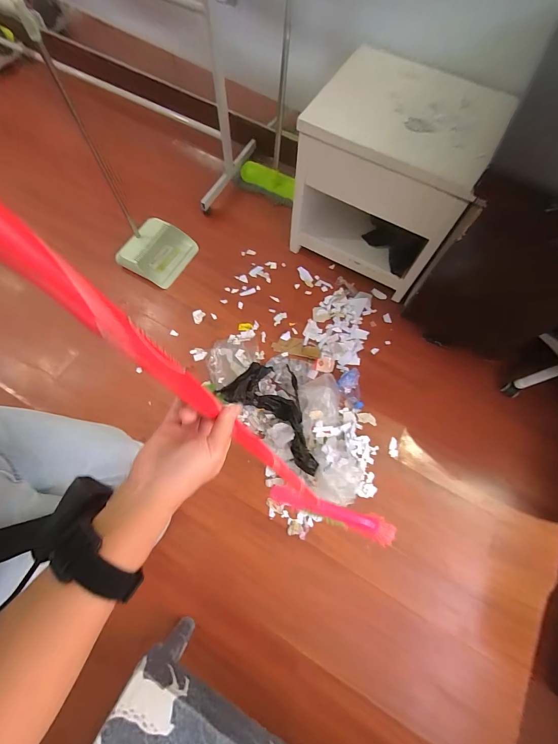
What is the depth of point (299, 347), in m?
1.256
